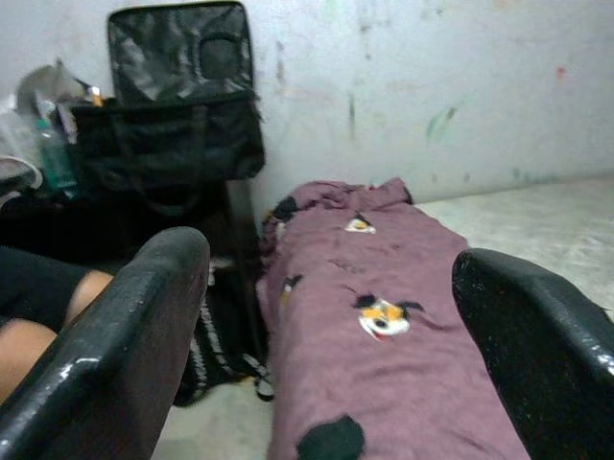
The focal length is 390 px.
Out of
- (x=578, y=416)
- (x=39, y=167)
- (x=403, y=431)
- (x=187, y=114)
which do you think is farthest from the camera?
(x=39, y=167)

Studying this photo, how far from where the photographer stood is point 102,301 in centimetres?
6.5

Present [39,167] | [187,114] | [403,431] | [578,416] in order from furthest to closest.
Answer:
[39,167] > [187,114] > [403,431] > [578,416]

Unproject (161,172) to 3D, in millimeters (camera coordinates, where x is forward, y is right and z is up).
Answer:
(946, -360, 140)

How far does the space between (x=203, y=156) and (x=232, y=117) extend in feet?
0.39

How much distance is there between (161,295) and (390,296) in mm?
739

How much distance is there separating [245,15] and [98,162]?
2.224 feet

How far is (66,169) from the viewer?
1.11 metres

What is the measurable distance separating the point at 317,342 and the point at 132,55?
111.4 centimetres

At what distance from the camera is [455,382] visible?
1.757 ft

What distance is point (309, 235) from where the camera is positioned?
1.13 meters

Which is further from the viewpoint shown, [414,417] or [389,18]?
[389,18]

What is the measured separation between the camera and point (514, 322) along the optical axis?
0.08 meters

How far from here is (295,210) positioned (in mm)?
1328

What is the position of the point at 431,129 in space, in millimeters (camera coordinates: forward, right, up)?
(1382, 432, 354)

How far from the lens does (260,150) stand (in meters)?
1.05

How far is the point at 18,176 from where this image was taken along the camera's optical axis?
1.09m

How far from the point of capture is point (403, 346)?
626 millimetres

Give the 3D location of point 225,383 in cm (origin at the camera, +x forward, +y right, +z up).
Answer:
(117.3, -25.3, -46.7)

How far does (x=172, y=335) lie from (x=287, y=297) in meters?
0.84

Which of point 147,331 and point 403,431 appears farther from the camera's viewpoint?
point 403,431

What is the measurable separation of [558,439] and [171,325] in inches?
2.78
